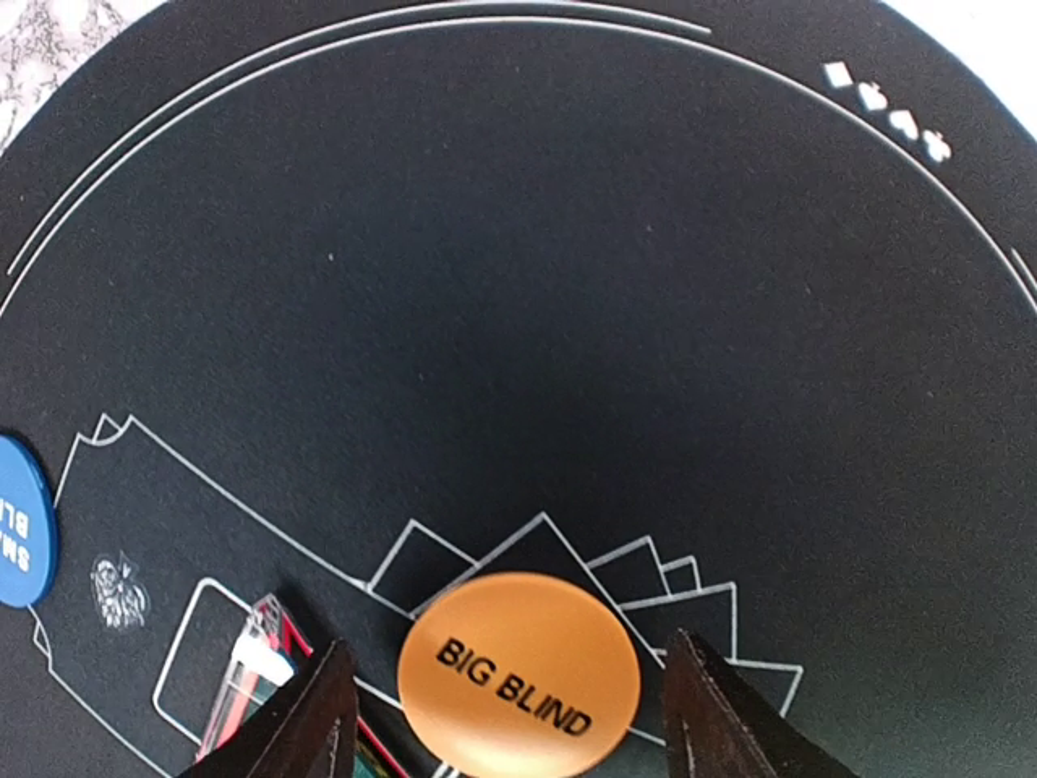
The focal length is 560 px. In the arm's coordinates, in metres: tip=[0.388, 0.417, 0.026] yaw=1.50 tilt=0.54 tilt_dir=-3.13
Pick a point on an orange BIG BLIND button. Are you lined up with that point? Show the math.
Orange BIG BLIND button: pixel (519, 673)
Going straight down, the gripper lands at: (512, 653)
Offset right in the picture ≈ 0.000 m
Offset up in the picture ≈ -0.005 m
Picture right, in the arm's axes = (cos(yaw), sin(yaw)) = (cos(1.50), sin(1.50)) = (0.071, 0.997)
Picture up, in the arm's axes = (-sin(yaw), cos(yaw)) = (-0.997, 0.071)
Move = offset right × picture right + offset up × picture up = 0.000 × (0.071, 0.997) + (-0.005) × (-0.997, 0.071) = (0.005, 0.000) m
Goal = tip + move = (0.388, 0.417) + (0.005, 0.000) = (0.393, 0.417) m
Distance to move = √(0.005² + 0.000²) = 0.005 m
Lined up (within 0.02 m)? 0.005 < 0.02, so yes
